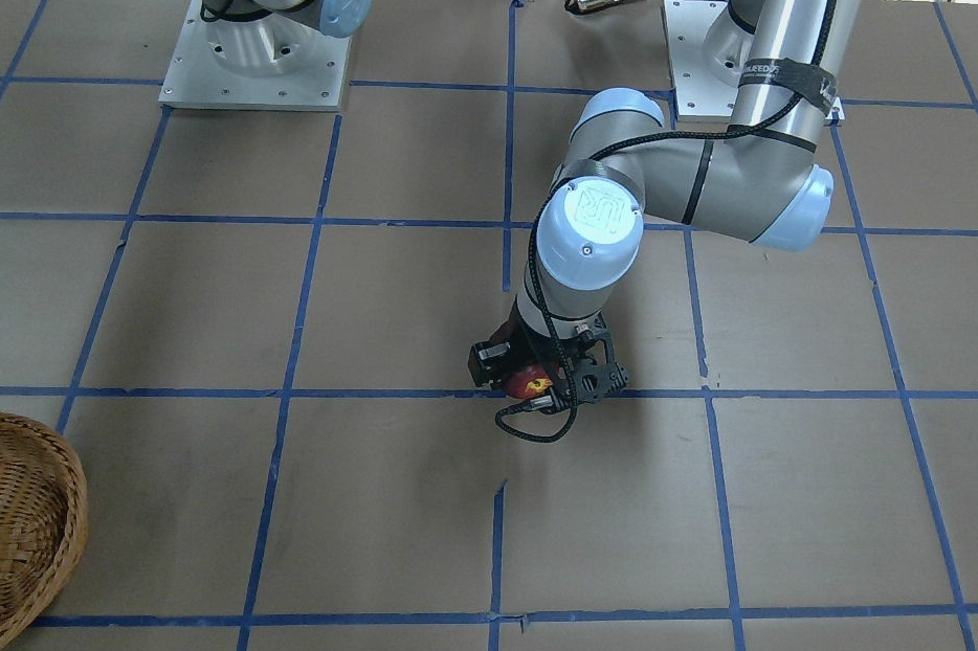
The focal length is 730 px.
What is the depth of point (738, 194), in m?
0.592
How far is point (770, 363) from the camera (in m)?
0.892
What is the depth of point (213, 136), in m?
1.028
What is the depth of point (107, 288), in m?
0.899
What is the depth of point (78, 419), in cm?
81.1
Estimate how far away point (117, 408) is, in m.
0.824
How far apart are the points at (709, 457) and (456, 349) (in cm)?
32.2
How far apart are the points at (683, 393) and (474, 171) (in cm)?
41.6
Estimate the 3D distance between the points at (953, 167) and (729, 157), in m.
0.629
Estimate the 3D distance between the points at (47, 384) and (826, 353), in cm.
91.5
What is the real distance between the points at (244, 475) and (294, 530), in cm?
8.6
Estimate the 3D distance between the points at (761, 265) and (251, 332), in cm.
64.4
